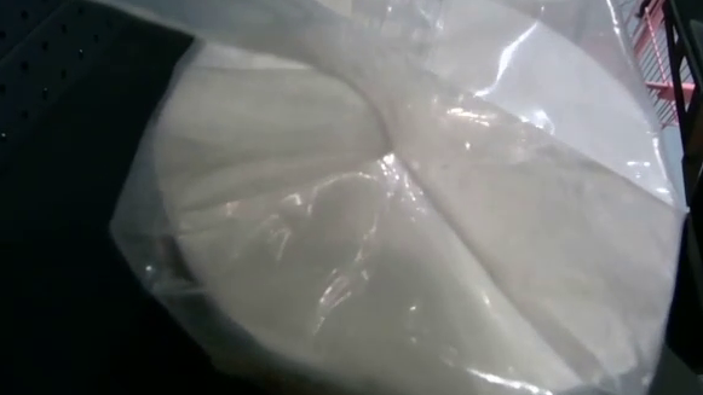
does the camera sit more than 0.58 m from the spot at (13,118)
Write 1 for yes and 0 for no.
0
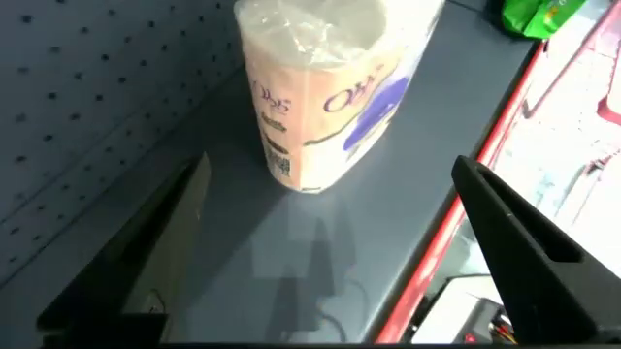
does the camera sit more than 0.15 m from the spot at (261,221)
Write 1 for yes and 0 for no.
1
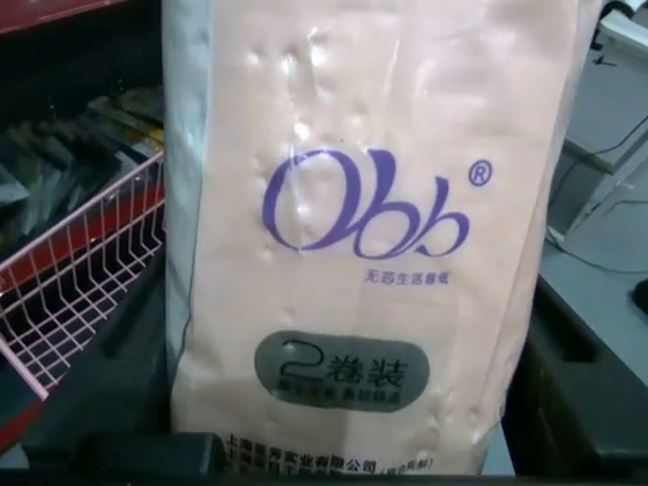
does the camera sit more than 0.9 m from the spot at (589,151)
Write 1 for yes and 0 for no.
1
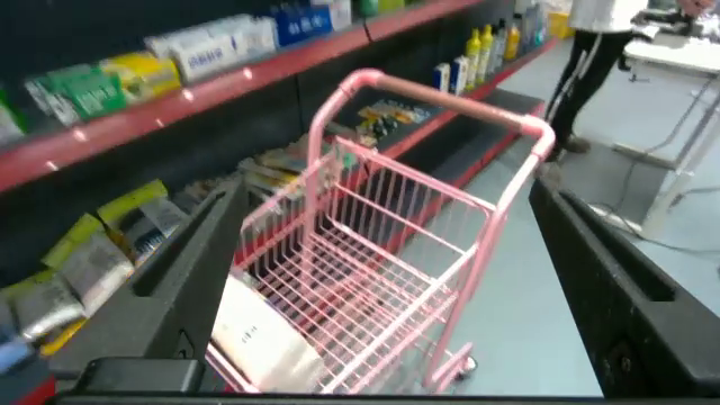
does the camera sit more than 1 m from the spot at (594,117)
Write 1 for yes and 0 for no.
1
